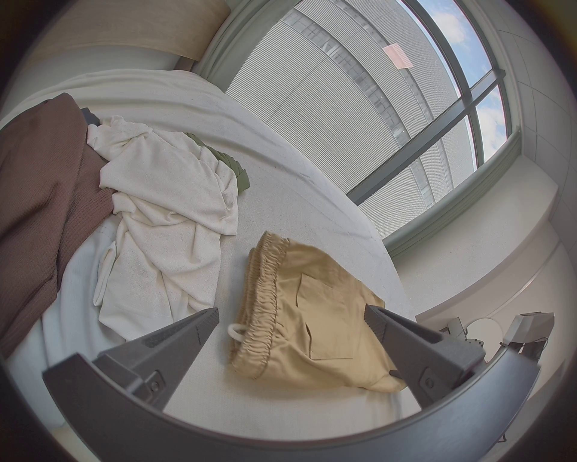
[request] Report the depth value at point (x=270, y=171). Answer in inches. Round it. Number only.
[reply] 17
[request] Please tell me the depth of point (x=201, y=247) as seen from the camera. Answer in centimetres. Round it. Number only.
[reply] 15
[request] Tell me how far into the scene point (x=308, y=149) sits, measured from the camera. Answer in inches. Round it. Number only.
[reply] 43
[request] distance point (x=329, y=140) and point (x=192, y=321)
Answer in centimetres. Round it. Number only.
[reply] 129
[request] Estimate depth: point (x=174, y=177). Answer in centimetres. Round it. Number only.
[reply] 15
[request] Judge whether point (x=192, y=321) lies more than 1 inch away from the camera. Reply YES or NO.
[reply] YES
